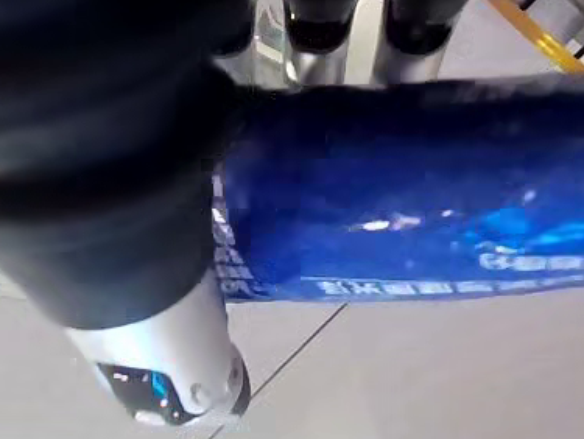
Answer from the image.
For the log: distance between the surface at (108, 405) and the surface at (450, 186) (inches)? Just the number.
27.9
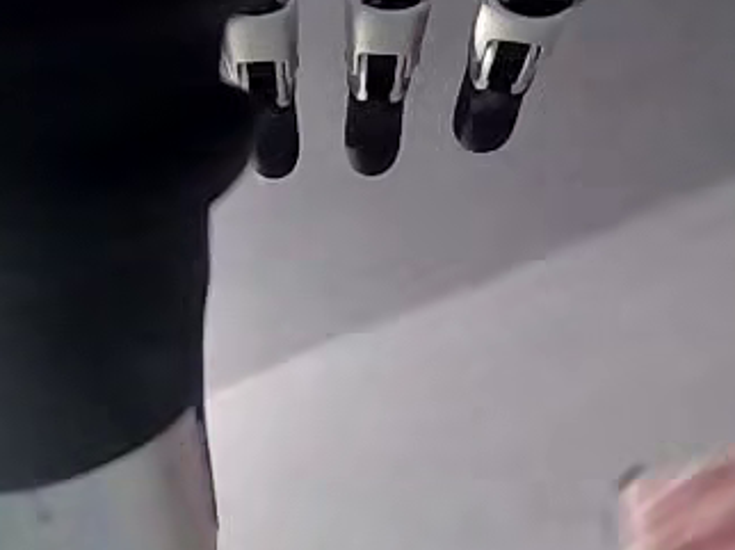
For the log: distance between the surface at (83, 432) and the surface at (26, 377) (inches)? Just the number.
0.3
